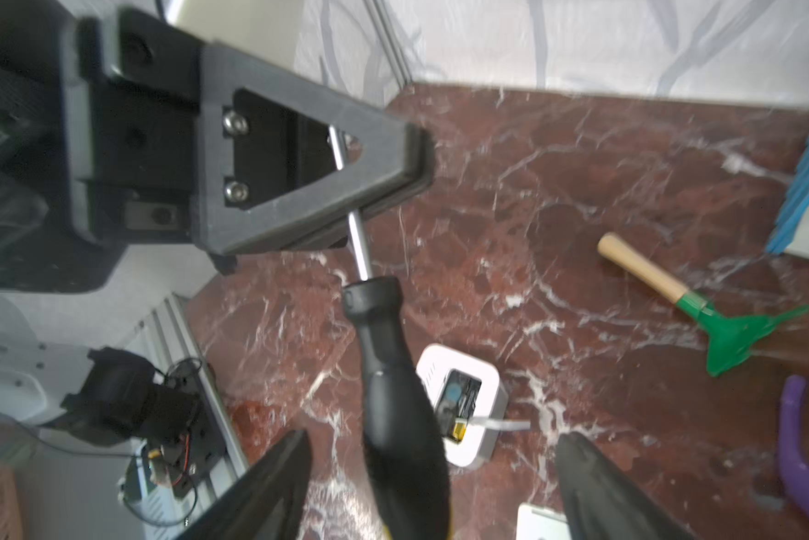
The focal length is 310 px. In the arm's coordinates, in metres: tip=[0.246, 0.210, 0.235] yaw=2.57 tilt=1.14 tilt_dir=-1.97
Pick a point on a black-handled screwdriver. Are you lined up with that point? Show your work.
Black-handled screwdriver: at (381, 351)
Going straight down, the gripper lands at: (432, 443)
Error right in the picture ≈ -0.009 m
Error up in the picture ≈ 0.021 m
Picture right, in the arm's axes = (cos(yaw), sin(yaw)) = (cos(2.57), sin(2.57)) = (-0.841, 0.541)
Picture up, in the arm's axes = (-sin(yaw), cos(yaw)) = (-0.541, -0.841)
Move = error right × picture right + error up × picture up = -0.009 × (-0.841, 0.541) + 0.021 × (-0.541, -0.841) = (-0.004, -0.023) m
Goal = tip + move = (0.246, 0.210) + (-0.004, -0.023) = (0.242, 0.187) m
Length of the move = √((-0.004)² + (-0.023)²) = 0.023 m
Lined up (within 0.02 m)? 0.023 ≥ 0.02, so no
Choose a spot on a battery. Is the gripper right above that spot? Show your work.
Battery: at (463, 403)
Going straight down, the gripper lands at: (432, 443)
Error right in the picture ≈ -0.043 m (measured parallel to the ground, though from here the point appears right of the landing spot)
Error up in the picture ≈ 0.064 m
Picture right, in the arm's axes = (cos(yaw), sin(yaw)) = (cos(2.57), sin(2.57)) = (-0.841, 0.541)
Picture up, in the arm's axes = (-sin(yaw), cos(yaw)) = (-0.541, -0.841)
Move = error right × picture right + error up × picture up = -0.043 × (-0.841, 0.541) + 0.064 × (-0.541, -0.841) = (0.002, -0.077) m
Goal = tip + move = (0.246, 0.210) + (0.002, -0.077) = (0.248, 0.133) m
Length of the move = √(0.002² + (-0.077)²) = 0.077 m
Lined up (within 0.02 m)? 0.077 ≥ 0.02, so no
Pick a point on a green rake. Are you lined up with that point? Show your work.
Green rake: at (716, 333)
Going straight down, the gripper lands at: (432, 443)
Error right in the picture ≈ 0.183 m
Error up in the picture ≈ 0.105 m
Picture right, in the arm's axes = (cos(yaw), sin(yaw)) = (cos(2.57), sin(2.57)) = (-0.841, 0.541)
Picture up, in the arm's axes = (-sin(yaw), cos(yaw)) = (-0.541, -0.841)
Move = error right × picture right + error up × picture up = 0.183 × (-0.841, 0.541) + 0.105 × (-0.541, -0.841) = (-0.211, 0.011) m
Goal = tip + move = (0.246, 0.210) + (-0.211, 0.011) = (0.035, 0.221) m
Length of the move = √((-0.211)² + 0.011²) = 0.211 m
Lined up (within 0.02 m)? 0.211 ≥ 0.02, so no
